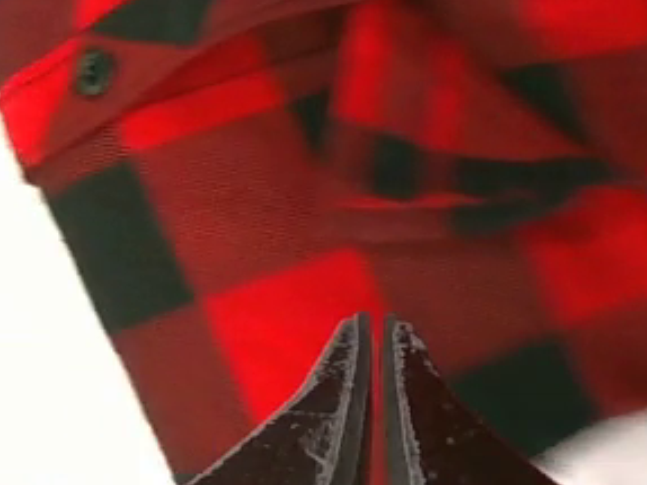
Prompt: the depth at the spot at (492, 470)?
Response: ~8.5 centimetres

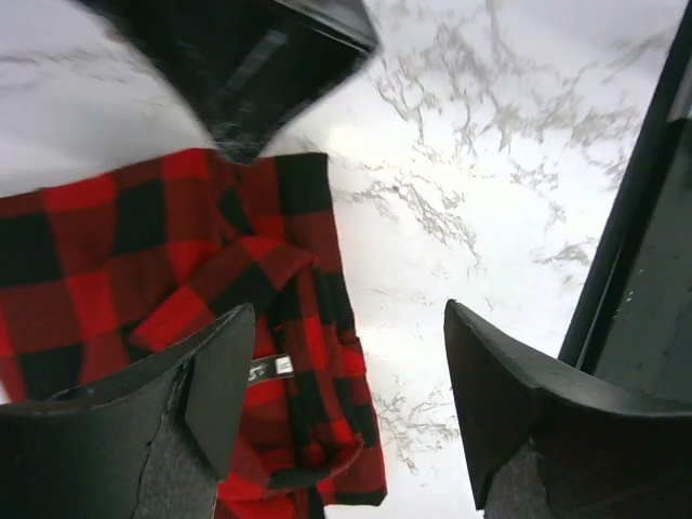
Prompt: the depth at the spot at (283, 278)?
Response: ~24.3 centimetres

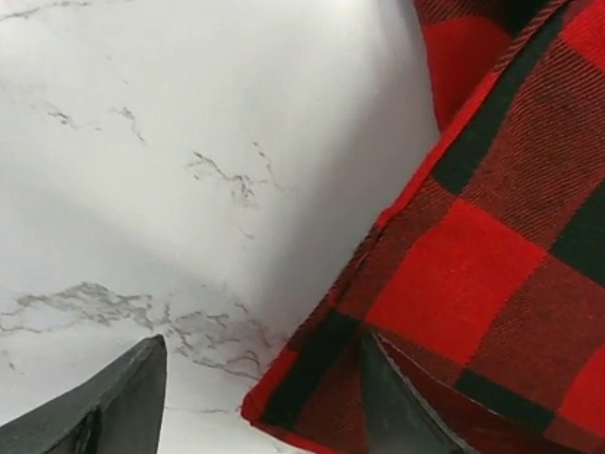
Prompt: the depth at the spot at (531, 120)?
Response: ~14.4 centimetres

